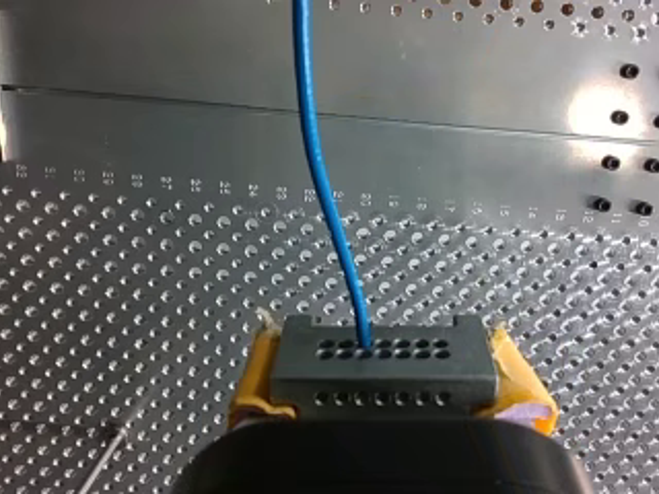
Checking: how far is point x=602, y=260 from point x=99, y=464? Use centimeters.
Roughly 39.7 centimeters.
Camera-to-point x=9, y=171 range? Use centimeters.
Roughly 44.8 centimeters.
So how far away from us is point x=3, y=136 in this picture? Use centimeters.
Roughly 43.9 centimeters.
